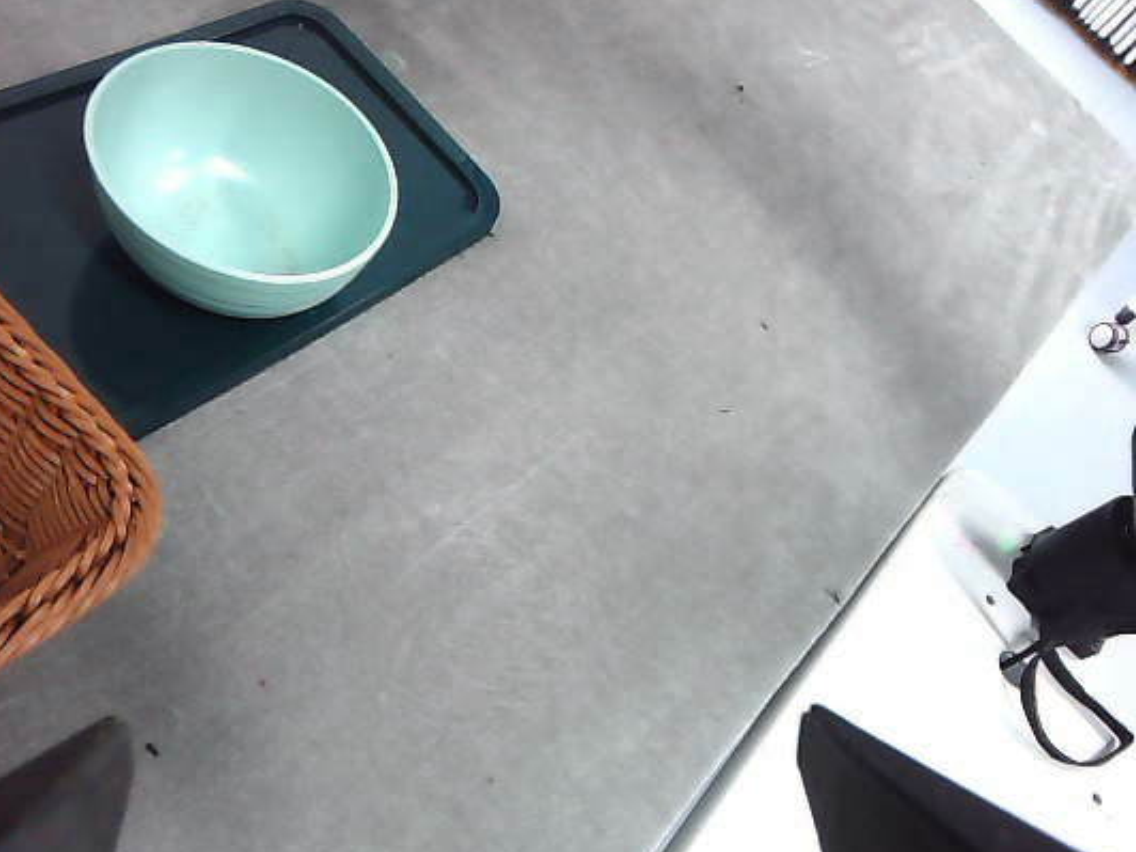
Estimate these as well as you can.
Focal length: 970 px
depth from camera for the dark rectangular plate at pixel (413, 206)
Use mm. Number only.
482
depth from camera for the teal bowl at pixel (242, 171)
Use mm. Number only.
435
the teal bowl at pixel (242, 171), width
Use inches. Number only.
4.8
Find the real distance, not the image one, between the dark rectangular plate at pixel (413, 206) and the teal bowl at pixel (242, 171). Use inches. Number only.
3.4
